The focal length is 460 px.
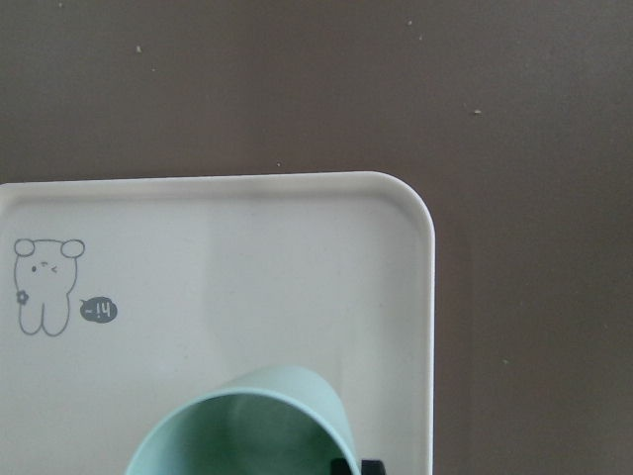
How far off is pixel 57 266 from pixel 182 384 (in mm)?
117

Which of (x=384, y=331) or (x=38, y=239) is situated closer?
(x=384, y=331)

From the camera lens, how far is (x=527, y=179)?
0.722ft

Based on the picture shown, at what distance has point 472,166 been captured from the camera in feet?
0.75

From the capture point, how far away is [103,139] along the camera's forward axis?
29.8 centimetres

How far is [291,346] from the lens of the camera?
246mm

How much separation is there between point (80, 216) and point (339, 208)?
17.3 centimetres

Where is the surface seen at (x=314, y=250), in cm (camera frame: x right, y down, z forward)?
(-0.2, 0.8, 24.7)

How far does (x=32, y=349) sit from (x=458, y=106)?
0.988 feet

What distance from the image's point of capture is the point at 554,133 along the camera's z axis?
0.22 m

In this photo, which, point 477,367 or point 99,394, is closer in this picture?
point 477,367

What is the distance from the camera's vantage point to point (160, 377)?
269mm

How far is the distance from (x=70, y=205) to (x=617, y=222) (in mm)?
312

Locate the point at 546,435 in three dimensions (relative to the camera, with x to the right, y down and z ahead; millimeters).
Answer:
(104, 91, 208)

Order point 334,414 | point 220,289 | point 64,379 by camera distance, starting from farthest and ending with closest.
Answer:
point 64,379
point 220,289
point 334,414

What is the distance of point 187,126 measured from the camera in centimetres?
27.9

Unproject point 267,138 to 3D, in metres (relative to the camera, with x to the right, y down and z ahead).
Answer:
(-0.029, -0.056, 0.263)

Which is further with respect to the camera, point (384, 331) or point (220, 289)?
point (220, 289)

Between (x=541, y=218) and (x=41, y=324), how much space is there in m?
0.30

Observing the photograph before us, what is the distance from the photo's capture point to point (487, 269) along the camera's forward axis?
22.2 centimetres

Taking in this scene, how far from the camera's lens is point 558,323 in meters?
0.21

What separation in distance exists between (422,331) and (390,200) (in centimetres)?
6.8

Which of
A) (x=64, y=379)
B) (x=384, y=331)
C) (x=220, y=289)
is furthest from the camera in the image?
(x=64, y=379)
